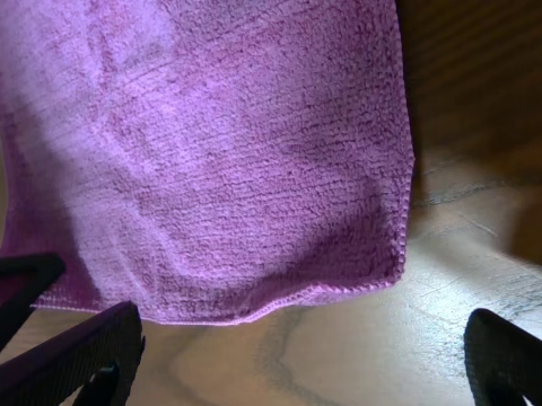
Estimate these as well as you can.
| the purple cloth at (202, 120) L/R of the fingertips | left |
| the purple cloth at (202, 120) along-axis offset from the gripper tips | 0.094 m |
